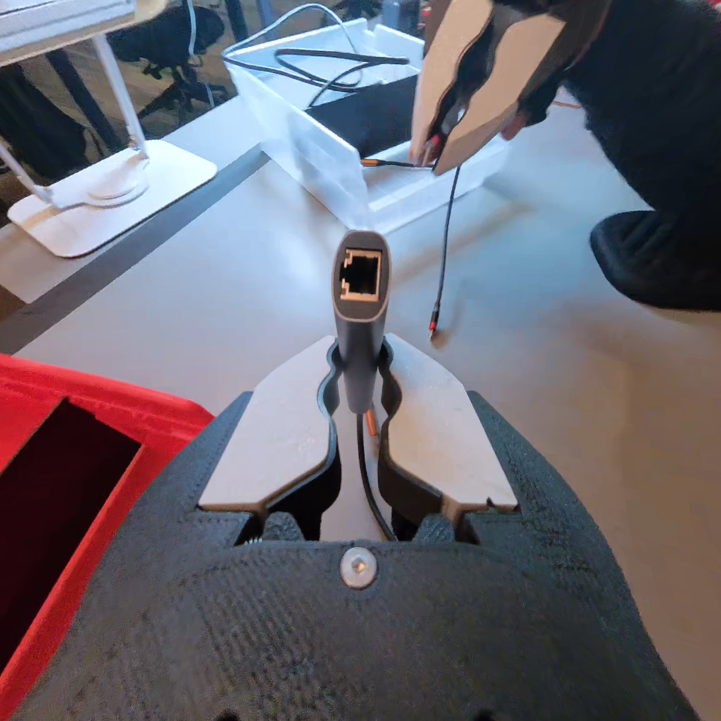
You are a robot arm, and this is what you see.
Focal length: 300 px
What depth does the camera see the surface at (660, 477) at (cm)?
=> Around 21.4 centimetres.
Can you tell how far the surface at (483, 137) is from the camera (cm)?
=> Around 18.7 centimetres.
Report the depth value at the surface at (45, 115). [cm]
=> Around 138.0 centimetres.
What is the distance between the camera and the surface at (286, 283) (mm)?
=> Around 317 millimetres.
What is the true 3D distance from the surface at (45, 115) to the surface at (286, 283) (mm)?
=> Around 2014 millimetres.
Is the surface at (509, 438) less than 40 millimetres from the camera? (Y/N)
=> N.
